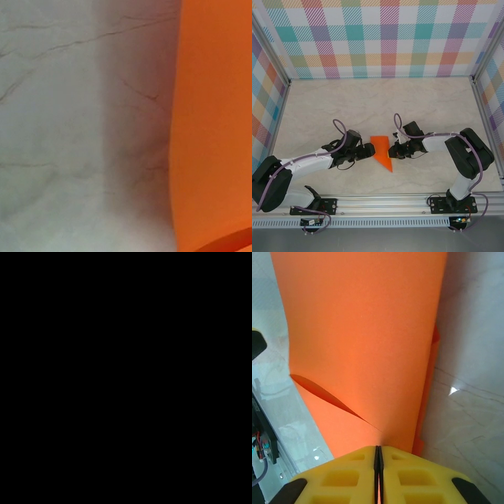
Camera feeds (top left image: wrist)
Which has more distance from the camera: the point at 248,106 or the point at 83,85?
The point at 248,106.
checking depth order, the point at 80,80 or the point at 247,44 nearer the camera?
The point at 80,80.
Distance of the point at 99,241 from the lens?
Approximately 13.3 cm.
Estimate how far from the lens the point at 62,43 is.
Approximately 12.2 cm.
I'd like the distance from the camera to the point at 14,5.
Approximately 11.5 cm.
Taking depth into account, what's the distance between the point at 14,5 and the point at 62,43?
Approximately 1.6 cm.
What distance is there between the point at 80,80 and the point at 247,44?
Approximately 6.1 cm.
